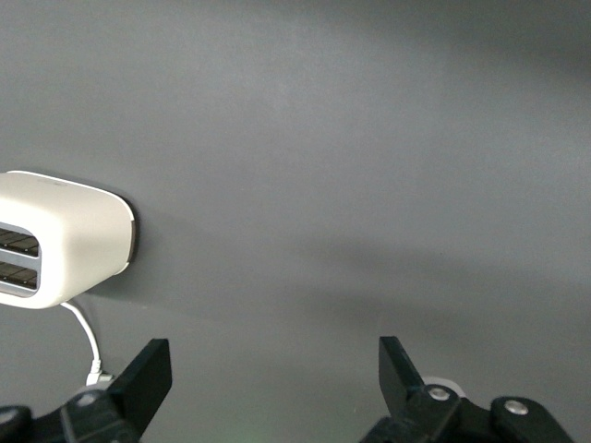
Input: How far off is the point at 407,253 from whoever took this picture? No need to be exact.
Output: about 53 cm
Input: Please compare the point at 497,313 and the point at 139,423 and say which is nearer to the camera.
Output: the point at 139,423
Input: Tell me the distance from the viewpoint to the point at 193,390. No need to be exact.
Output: about 61 cm
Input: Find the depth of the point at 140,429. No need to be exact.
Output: about 12 cm
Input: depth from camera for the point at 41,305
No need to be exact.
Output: about 42 cm
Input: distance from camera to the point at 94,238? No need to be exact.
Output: about 45 cm
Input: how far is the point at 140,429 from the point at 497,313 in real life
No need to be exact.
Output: about 54 cm
